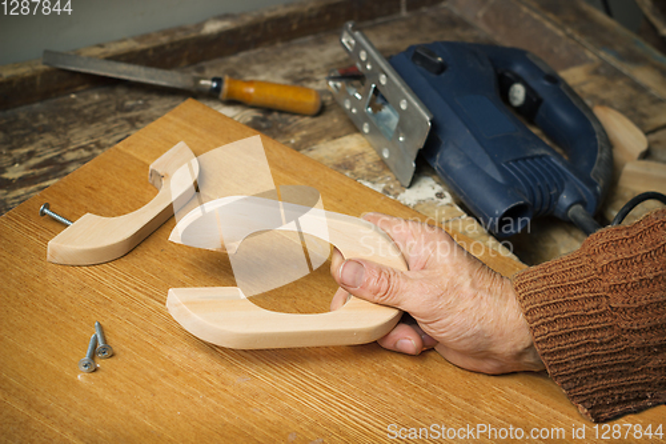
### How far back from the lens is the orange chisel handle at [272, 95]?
69.6 cm

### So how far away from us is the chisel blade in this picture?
67.8 cm

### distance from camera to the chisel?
69.5 cm

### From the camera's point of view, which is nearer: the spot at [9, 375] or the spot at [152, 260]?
the spot at [9, 375]

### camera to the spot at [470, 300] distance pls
49.6 cm

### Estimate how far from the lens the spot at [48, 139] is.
65.0 cm

